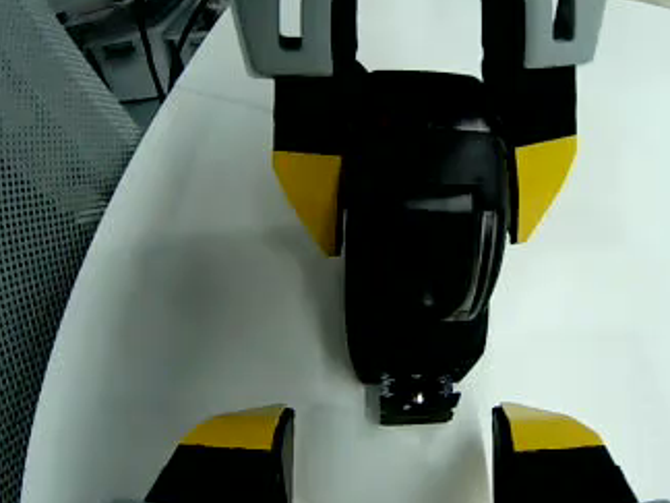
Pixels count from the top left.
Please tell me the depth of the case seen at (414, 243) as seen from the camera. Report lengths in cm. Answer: Somewhere near 10.7 centimetres.
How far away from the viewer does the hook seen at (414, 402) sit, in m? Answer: Roughly 0.130 metres from the viewpoint.
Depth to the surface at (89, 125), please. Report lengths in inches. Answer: I'd say 9.1 inches.
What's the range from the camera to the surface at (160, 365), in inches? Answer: About 6.2 inches.
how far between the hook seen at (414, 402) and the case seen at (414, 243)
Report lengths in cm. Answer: They're about 5.5 centimetres apart.
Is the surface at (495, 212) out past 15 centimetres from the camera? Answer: nope
